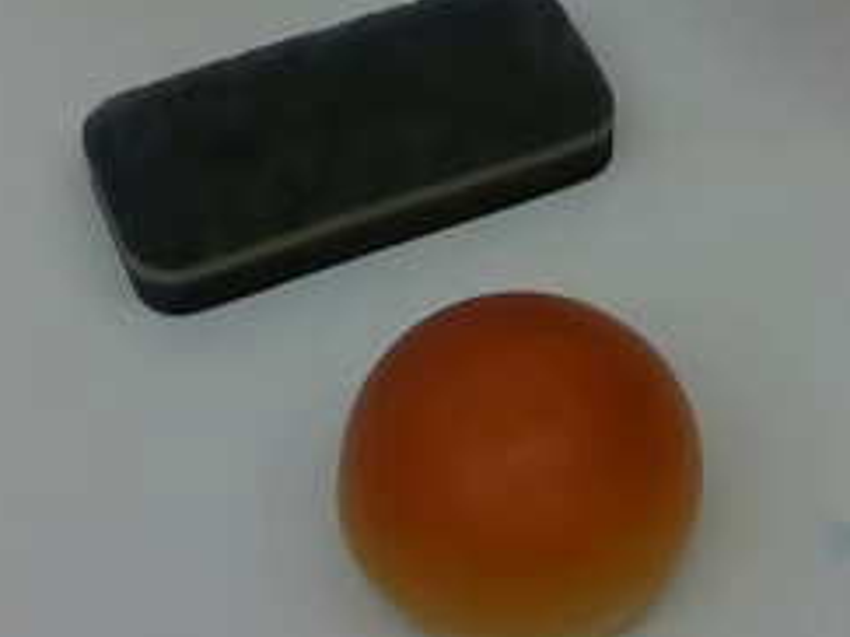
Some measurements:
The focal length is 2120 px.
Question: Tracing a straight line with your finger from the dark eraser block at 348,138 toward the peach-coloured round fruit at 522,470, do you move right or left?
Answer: right

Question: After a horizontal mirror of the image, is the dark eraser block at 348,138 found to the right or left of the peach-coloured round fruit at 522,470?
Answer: right

